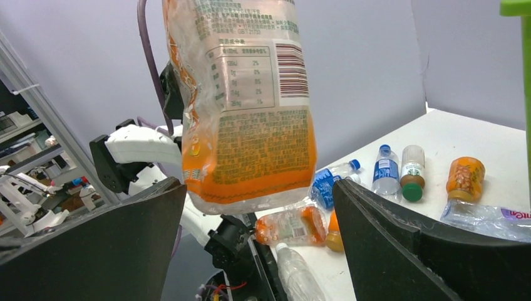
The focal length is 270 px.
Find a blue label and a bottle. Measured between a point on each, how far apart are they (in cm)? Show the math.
Blue label: at (386, 166), depth ≈ 66.8 cm
Bottle: at (299, 283), depth ≈ 54.2 cm
Gap across the image ≈ 32.3 cm
Depth gap = 66.8 - 54.2 = 12.6 cm
Total distance = sqrt(gap across the image^2 + depth gap^2) = sqrt(32.3^2 + 12.6^2) = 34.7 cm
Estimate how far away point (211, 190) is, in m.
0.127
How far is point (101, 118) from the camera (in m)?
0.666
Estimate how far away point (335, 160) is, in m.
0.878
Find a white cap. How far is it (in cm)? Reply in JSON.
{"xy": [281, 246], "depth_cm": 64.0}
